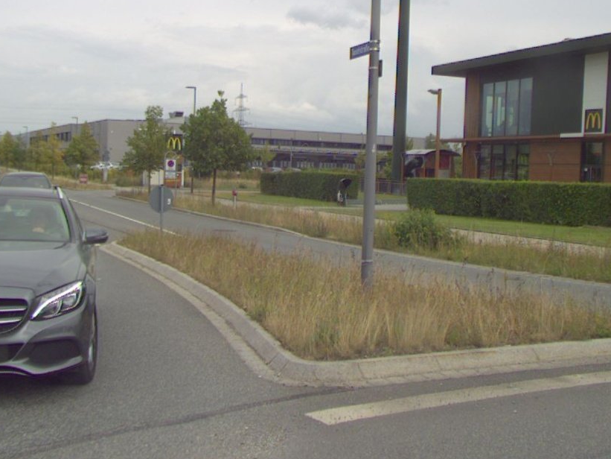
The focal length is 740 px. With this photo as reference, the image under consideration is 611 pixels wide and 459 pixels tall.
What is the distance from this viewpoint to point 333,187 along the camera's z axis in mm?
42950

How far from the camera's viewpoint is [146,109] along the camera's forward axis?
43.5 metres

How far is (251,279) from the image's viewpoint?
969 centimetres

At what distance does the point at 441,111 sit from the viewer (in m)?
37.0

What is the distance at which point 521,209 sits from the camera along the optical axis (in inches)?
1144

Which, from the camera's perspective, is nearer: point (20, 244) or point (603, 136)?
point (20, 244)

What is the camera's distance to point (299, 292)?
8966mm

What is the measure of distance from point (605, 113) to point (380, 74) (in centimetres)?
3829

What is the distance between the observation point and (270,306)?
7577 millimetres

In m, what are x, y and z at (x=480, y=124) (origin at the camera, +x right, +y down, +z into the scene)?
(12.34, -7.20, 53.23)

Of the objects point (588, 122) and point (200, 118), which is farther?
point (588, 122)

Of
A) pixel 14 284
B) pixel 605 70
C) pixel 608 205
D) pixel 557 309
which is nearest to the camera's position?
pixel 14 284

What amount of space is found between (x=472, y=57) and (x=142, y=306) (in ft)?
150

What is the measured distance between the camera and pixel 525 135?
160 ft

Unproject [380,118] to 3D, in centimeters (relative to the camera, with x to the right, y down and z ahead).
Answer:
(91, -132, 910)

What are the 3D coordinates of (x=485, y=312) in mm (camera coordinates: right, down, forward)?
(1832, 813, 7770)

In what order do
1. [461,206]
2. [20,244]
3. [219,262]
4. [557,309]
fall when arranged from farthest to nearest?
[461,206], [219,262], [557,309], [20,244]

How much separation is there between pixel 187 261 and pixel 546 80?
40.8 metres

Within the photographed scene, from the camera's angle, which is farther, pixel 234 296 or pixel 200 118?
pixel 200 118

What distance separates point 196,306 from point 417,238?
10626mm

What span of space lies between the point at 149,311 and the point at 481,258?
980 centimetres

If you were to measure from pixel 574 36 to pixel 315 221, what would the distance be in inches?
1084

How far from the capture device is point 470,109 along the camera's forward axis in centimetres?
5404
